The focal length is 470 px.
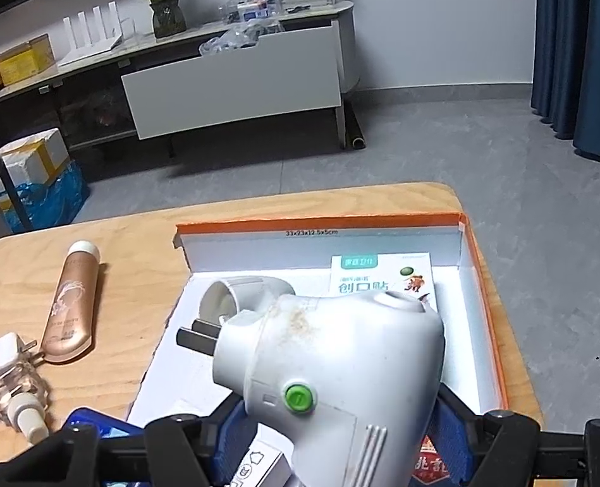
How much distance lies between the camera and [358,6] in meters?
1.510

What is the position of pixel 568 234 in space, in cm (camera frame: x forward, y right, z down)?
(97.1, 62.0, -3.2)

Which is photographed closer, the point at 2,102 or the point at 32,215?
the point at 32,215

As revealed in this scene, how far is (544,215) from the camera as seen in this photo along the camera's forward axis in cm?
103.9

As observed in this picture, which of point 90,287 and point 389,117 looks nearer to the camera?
point 90,287

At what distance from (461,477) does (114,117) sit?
157.0 centimetres

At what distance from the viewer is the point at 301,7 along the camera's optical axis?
131.4cm

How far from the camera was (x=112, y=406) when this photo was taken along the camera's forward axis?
291 mm

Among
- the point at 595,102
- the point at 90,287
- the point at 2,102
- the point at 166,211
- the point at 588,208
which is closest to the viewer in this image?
the point at 90,287

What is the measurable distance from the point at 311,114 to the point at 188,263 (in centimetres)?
142.1

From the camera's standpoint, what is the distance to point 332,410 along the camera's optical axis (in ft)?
0.348

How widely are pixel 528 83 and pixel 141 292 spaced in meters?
1.752

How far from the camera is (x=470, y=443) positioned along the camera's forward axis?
89 mm

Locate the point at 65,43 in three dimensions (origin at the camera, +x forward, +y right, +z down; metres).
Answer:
(1.512, -0.895, -0.766)

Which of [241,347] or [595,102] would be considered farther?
[595,102]

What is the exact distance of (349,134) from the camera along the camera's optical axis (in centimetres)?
149.7

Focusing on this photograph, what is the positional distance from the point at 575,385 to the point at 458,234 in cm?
51.3

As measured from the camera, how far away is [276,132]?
5.337 feet

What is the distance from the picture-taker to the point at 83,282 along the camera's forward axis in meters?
0.382

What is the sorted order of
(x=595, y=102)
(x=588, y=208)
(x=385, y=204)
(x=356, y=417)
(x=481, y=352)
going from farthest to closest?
(x=595, y=102) → (x=588, y=208) → (x=385, y=204) → (x=481, y=352) → (x=356, y=417)

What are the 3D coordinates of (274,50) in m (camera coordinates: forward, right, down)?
(1.182, -0.074, -0.516)

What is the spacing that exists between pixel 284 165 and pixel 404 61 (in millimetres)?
646
